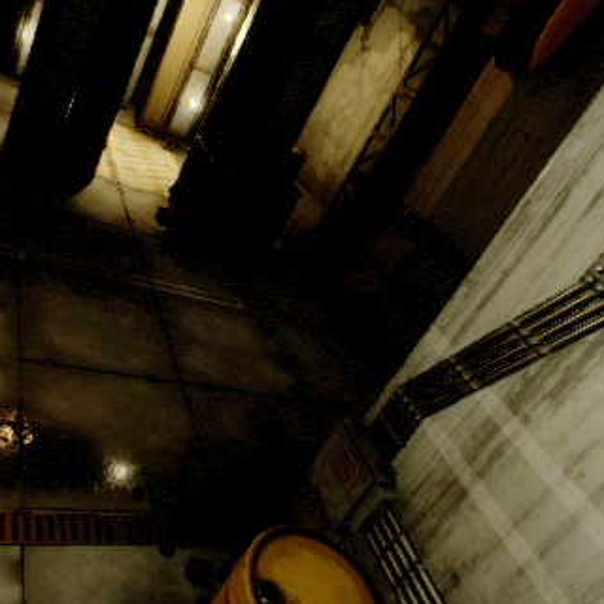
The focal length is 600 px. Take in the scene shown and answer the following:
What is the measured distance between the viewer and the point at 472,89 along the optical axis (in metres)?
9.20

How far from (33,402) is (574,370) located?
3.77m

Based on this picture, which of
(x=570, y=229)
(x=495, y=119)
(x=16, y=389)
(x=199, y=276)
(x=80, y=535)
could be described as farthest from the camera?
(x=495, y=119)

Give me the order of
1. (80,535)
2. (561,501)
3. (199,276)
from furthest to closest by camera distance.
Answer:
(199,276)
(80,535)
(561,501)

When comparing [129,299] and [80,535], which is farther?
[129,299]

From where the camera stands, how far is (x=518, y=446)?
350cm

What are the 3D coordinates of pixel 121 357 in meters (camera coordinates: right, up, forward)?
(-1.72, -0.53, 5.58)

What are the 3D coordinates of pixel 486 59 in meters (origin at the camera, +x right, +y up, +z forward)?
(2.66, 3.56, 9.11)

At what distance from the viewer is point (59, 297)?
231 inches

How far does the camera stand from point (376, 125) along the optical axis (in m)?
9.97

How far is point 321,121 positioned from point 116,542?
33.3 feet

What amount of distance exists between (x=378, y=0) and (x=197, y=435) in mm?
9622

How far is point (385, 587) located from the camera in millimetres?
4050

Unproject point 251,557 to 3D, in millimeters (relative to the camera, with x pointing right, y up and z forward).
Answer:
(-248, -1214, 2864)

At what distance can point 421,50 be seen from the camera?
947cm

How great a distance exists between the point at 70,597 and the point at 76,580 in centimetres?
12

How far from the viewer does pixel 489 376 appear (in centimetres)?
370

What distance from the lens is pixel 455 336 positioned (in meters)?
4.01

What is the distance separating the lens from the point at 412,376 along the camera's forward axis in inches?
167

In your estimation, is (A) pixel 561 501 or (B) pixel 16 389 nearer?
(A) pixel 561 501

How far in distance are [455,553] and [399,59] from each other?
9.18 meters

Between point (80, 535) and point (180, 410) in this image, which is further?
point (180, 410)

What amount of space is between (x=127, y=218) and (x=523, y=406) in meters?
6.17
